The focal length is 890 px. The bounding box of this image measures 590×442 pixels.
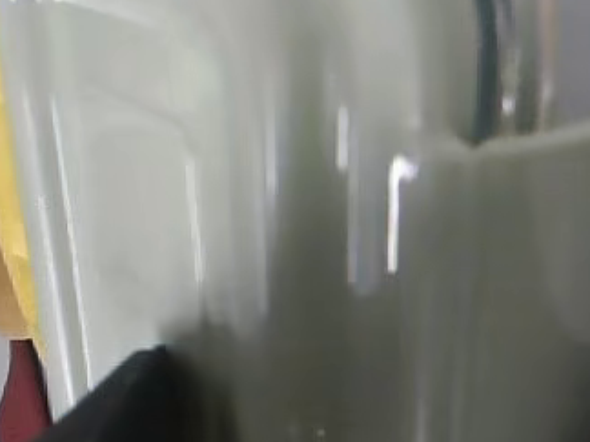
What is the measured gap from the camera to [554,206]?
8.0 centimetres

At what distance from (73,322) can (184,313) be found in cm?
4.2

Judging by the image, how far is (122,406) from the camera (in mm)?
102

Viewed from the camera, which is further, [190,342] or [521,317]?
[190,342]

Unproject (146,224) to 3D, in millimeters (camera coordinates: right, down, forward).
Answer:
(-19, 0, 118)

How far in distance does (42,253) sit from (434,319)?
0.280ft

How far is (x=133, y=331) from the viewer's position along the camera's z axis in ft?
0.427

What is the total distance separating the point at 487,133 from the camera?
0.077 meters

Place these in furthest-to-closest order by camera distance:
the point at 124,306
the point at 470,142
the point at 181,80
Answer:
1. the point at 124,306
2. the point at 181,80
3. the point at 470,142

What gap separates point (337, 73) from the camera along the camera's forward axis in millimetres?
81

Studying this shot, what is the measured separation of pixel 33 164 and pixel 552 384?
0.293 ft

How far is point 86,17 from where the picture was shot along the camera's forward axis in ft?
0.376

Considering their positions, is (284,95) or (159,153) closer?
(284,95)

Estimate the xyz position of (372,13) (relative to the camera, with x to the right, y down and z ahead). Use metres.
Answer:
(0.007, -0.018, 0.077)

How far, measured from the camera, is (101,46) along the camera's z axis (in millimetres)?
114

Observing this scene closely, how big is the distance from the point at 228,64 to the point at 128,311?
53 mm

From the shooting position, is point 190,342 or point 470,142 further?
point 190,342

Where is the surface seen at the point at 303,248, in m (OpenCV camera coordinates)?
(0.001, 0.003, 0.090)

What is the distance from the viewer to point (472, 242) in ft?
0.263

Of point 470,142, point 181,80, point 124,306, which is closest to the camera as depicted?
point 470,142

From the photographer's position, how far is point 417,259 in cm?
8.2
